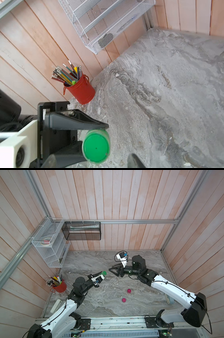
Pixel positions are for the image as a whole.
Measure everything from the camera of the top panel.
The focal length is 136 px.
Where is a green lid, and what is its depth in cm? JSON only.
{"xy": [96, 148], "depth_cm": 15.9}
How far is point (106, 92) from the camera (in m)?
0.591
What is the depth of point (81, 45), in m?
0.671
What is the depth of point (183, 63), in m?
0.486
